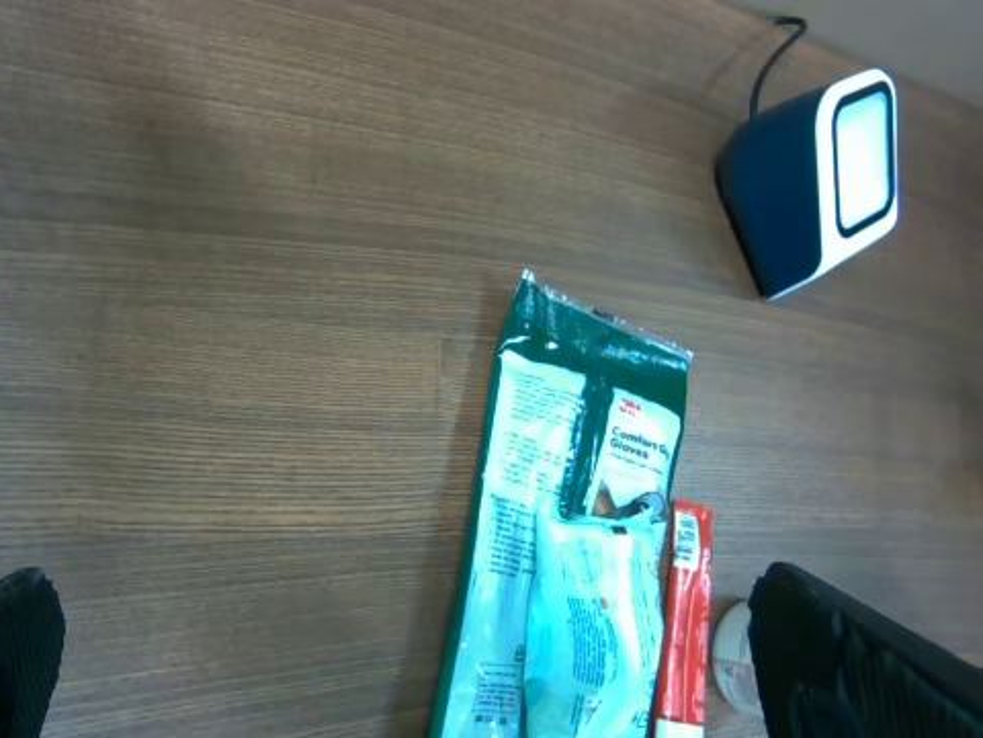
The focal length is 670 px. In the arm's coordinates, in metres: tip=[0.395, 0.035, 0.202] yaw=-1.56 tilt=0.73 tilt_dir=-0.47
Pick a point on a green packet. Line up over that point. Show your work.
Green packet: at (553, 642)
Going straight down, the gripper lands at: (216, 528)
Offset right in the picture ≈ 0.155 m
Offset up in the picture ≈ -0.054 m
Picture right, in the arm's axes = (cos(yaw), sin(yaw)) = (cos(-1.56), sin(-1.56)) = (0.011, -1.000)
Picture up, in the arm's axes = (-sin(yaw), cos(yaw)) = (1.000, 0.011)
Move = offset right · picture right + offset up · picture up = 0.155 · (0.011, -1.000) + (-0.054) · (1.000, 0.011) = (-0.052, -0.156) m
Goal = tip + move = (0.395, 0.035) + (-0.052, -0.156) = (0.343, -0.121) m
Distance to move = √((-0.052)² + (-0.156)²) = 0.164 m
Lined up already (within 0.02 m)? 0.164 ≥ 0.02, so no
